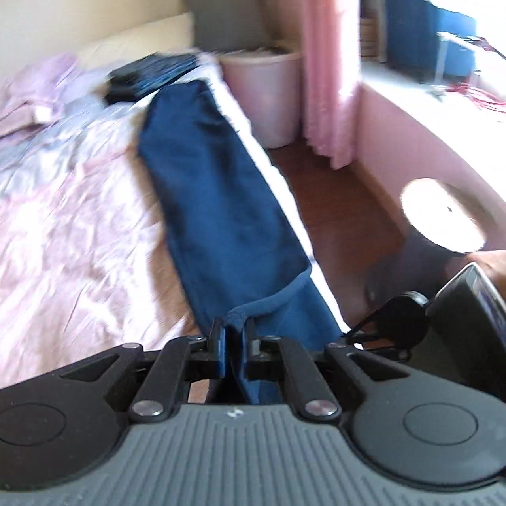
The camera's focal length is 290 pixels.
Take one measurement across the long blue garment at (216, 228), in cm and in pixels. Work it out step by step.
Physical size ≈ 18.6 cm
Endpoints: (169, 250), (277, 202)
Apparent size = sqrt((277 - 169)^2 + (250 - 202)^2) = 118 px
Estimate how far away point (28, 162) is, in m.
0.747
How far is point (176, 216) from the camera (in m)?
0.477
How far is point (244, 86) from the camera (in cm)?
119.3
